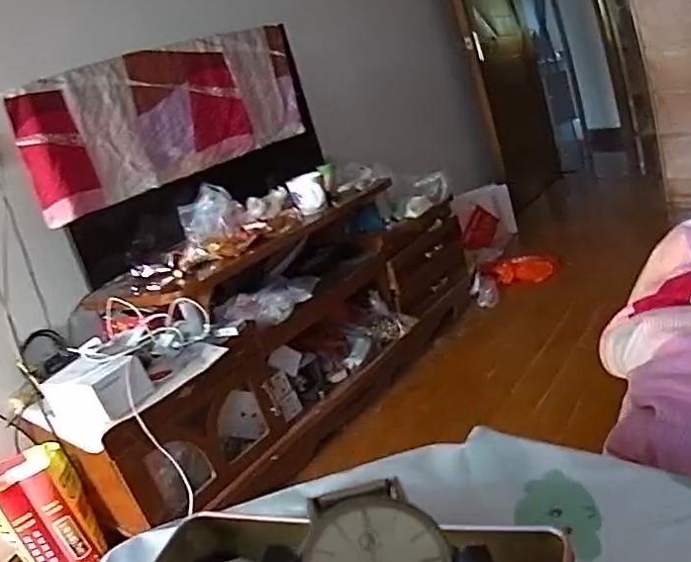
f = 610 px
point x=224, y=545 depth: 0.31m
point x=282, y=415 → point x=368, y=196 length: 0.66m
real distance point x=559, y=247 to point x=280, y=467: 1.69m
farther one between point x=368, y=196 and point x=282, y=415: point x=368, y=196
